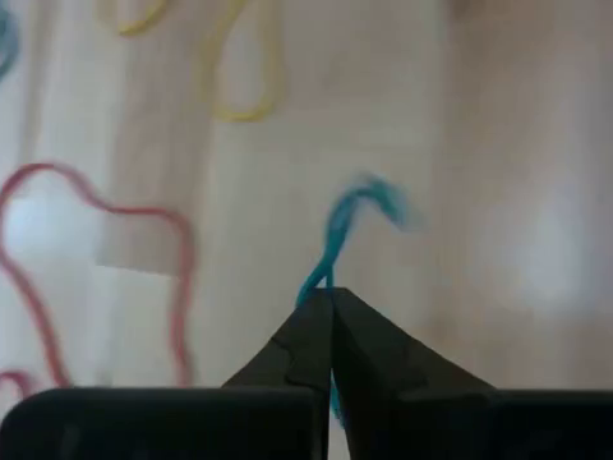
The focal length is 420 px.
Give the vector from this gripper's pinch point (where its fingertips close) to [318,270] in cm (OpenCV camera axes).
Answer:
(-0.2, -0.5, 4.5)

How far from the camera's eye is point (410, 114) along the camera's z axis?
15.2 centimetres

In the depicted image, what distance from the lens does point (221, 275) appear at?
0.531 feet

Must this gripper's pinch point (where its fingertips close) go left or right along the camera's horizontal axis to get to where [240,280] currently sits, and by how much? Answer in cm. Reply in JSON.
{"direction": "left", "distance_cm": 3.1}

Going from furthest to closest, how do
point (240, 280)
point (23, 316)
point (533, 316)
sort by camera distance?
point (23, 316) > point (240, 280) > point (533, 316)

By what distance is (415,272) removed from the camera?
0.146 metres

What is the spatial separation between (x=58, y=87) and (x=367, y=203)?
15.3cm

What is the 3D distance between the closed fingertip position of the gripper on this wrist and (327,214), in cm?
5.2

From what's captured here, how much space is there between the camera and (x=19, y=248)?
185 millimetres

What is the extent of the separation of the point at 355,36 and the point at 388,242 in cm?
7.9

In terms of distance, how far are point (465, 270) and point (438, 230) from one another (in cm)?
1.6

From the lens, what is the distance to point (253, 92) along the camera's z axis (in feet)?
0.546

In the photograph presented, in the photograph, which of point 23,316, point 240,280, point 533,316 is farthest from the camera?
point 23,316

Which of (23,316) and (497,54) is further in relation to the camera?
(23,316)

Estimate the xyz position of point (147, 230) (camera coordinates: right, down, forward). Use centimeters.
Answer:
(-6.6, 0.0, 17.1)

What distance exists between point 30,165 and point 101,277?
0.067m

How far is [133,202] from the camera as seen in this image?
17.4cm

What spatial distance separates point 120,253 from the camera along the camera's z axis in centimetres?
17.3

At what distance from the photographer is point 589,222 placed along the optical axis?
13.6 centimetres

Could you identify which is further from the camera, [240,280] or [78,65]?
[78,65]

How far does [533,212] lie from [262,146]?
9.9cm

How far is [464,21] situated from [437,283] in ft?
0.308

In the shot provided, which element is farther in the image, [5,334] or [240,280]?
[5,334]

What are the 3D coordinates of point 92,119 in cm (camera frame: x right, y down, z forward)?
(-9.6, -4.9, 18.2)

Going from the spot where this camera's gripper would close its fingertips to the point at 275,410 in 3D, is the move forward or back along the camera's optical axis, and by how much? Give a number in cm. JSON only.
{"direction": "back", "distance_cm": 7.3}

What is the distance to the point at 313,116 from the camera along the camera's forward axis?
6.30 inches

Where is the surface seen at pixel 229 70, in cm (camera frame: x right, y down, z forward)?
(-3.2, -6.5, 17.0)
